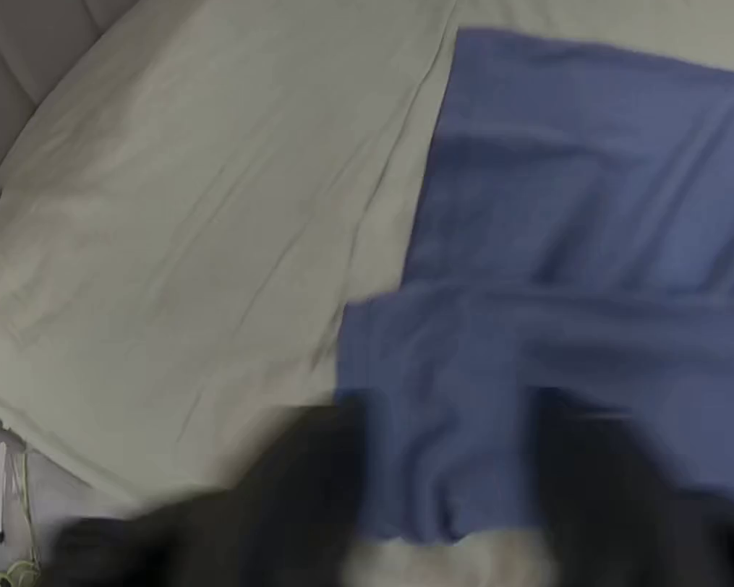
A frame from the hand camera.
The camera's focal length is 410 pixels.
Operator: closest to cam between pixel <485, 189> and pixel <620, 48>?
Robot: Pixel <485, 189>.
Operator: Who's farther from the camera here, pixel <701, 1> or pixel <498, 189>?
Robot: Pixel <701, 1>.
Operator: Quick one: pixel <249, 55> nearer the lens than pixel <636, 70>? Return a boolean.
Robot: False
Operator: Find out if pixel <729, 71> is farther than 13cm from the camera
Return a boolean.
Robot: True
